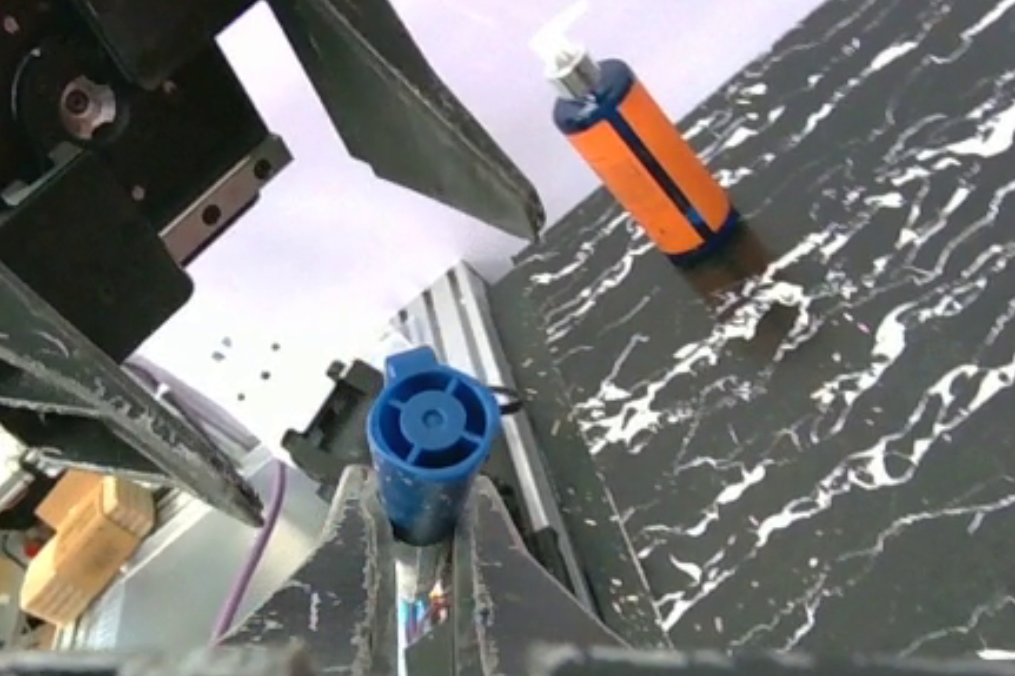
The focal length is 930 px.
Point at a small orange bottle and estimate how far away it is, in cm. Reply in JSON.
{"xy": [608, 114], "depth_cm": 54.7}
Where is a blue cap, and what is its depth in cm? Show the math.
Pixel: (436, 420)
Edge pixels: (369, 426), (478, 469)
Apparent size = sqrt((478 - 369)**2 + (469 - 426)**2) = 117 px
Real size ~ 1.3 cm
Distance = focal length * real size / apparent size = 930 * 1.3 / 117 = 10.3 cm
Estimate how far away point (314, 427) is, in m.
0.508
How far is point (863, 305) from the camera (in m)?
0.500
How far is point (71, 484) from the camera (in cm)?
102.7
